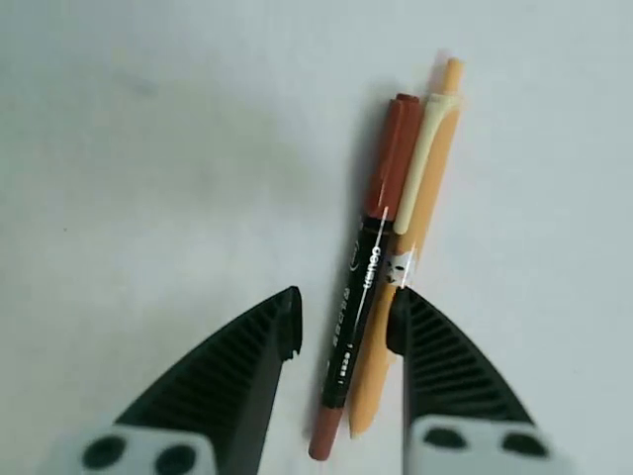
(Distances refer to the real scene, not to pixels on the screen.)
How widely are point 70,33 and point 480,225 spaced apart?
6.04 inches

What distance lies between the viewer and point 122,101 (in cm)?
14.6

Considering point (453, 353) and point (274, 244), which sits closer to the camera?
point (453, 353)

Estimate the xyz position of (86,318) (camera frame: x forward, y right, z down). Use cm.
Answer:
(16.8, -8.4, 3.3)

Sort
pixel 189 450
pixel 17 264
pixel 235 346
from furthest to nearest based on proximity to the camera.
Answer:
1. pixel 17 264
2. pixel 235 346
3. pixel 189 450

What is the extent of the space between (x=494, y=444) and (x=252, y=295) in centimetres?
10.9

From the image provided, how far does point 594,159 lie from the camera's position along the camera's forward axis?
0.540 feet

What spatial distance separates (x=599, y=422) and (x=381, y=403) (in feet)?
0.346

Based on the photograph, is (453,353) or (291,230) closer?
(453,353)

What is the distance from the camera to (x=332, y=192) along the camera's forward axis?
16.0cm

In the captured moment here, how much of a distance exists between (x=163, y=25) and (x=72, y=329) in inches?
4.47

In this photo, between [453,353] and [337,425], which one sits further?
[337,425]

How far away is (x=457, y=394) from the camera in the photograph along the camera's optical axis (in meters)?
0.088

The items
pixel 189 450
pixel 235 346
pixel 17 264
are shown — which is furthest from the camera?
pixel 17 264

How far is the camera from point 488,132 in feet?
0.522

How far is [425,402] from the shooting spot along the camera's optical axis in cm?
8.7

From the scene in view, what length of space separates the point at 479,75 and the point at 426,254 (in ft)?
0.216

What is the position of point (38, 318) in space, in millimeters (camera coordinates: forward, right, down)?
(167, -101, 32)

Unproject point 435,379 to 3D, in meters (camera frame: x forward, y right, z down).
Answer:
(0.093, 0.026, 0.031)

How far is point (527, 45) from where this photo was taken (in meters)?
0.151

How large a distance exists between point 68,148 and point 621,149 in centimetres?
19.4

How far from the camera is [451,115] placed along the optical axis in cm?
15.1

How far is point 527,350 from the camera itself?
7.48 inches
